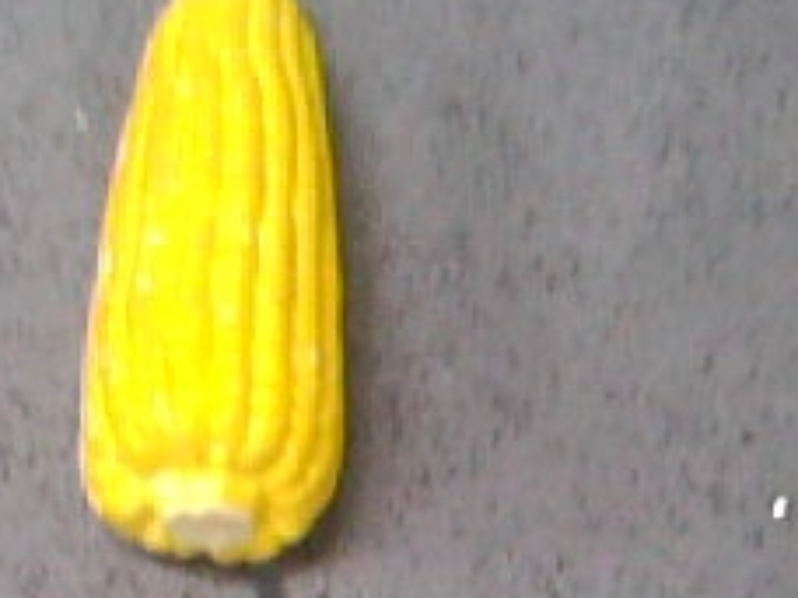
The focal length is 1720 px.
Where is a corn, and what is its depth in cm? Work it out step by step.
Position in the image: (215, 326)
Edge pixels: (103, 248), (337, 248)
Size in the image = 337 - 103 = 234 px
Real size ≈ 4.8 cm
Distance from the camera = focal length · real size / size in the image = 1720 · 4.8 / 234 = 35.3 cm
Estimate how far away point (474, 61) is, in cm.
44.9
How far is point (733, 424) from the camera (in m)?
0.366
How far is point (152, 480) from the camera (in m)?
0.318
